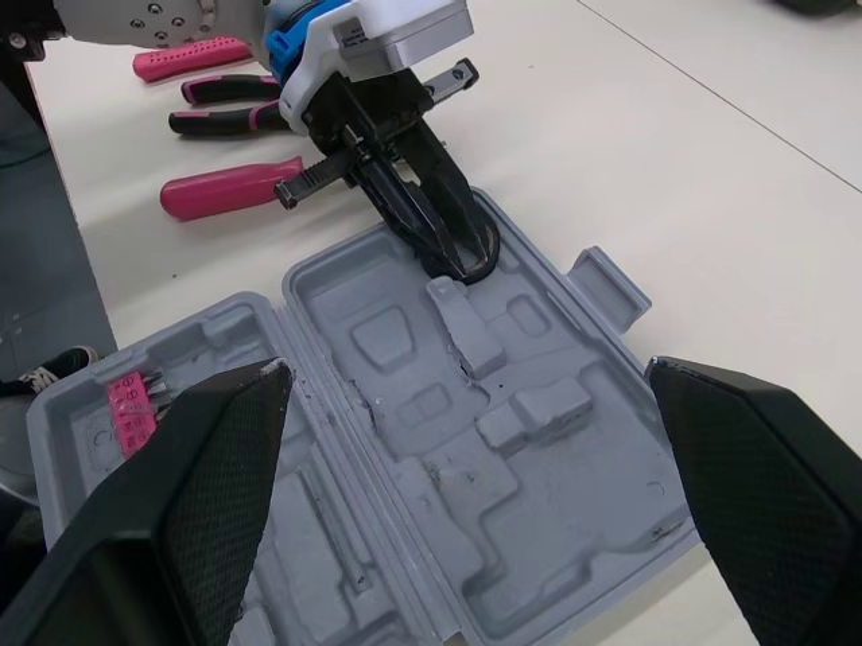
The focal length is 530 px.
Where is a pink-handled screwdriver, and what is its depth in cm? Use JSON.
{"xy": [232, 189], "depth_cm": 30.1}
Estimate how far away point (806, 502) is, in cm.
6.1
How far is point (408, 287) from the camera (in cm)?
26.2
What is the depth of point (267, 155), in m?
0.330
